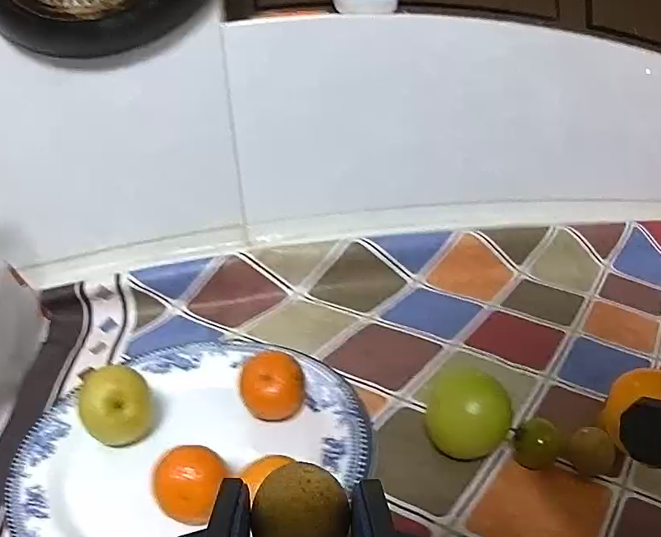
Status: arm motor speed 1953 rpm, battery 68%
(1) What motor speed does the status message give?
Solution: 1953 rpm
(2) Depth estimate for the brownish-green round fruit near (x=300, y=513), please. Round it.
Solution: 11 cm
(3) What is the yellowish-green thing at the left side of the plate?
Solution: An apple
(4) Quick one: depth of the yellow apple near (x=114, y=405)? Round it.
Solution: 26 cm
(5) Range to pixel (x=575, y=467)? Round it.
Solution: 24 cm
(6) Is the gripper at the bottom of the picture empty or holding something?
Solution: It appears to be holding a round, brownish fruit between its fingers.
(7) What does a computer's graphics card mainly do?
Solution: It produces the images that are shown on the screen.
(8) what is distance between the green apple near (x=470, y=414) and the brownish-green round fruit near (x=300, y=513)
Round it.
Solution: 16 cm
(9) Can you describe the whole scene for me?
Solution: A table with a colourful diamond-patterned cover stands against a pale wall. On it are a blue and white plate holding several fruits and a few more round fruits lying to the right. A brownish round fruit is at the bottom, between dark gripper fingers.
